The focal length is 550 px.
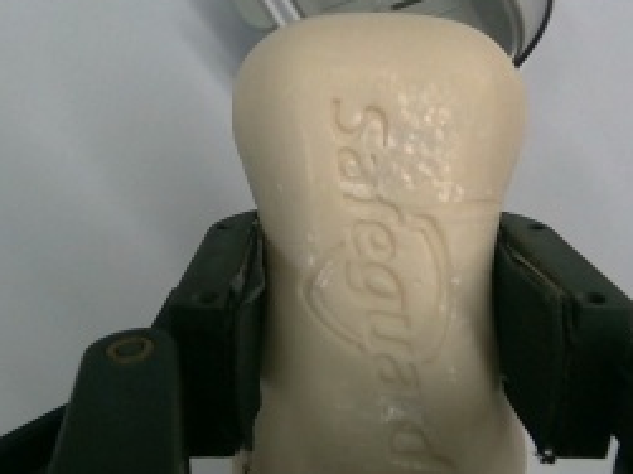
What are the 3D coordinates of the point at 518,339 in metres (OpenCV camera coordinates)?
(0.030, 0.015, 0.081)

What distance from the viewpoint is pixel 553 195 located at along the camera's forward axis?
0.740 ft

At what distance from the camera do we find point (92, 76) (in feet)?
0.71

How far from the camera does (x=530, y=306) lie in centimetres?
7.7

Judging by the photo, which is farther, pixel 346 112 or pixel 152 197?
pixel 152 197

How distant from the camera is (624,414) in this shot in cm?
6.9

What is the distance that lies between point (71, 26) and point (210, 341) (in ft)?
0.64

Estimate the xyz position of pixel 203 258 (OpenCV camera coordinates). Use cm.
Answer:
(-1.7, 0.3, 8.3)

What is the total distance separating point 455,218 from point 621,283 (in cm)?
17.9

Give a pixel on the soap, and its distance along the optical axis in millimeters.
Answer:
(382, 263), 79 millimeters

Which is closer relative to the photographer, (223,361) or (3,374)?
(223,361)

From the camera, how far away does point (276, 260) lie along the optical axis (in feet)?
0.28

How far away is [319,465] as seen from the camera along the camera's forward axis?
0.08 m

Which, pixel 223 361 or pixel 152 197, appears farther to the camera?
pixel 152 197

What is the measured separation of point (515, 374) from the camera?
3.21 inches

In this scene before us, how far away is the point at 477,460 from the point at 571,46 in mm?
214

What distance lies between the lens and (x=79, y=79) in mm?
216

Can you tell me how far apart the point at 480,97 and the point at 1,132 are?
0.20m
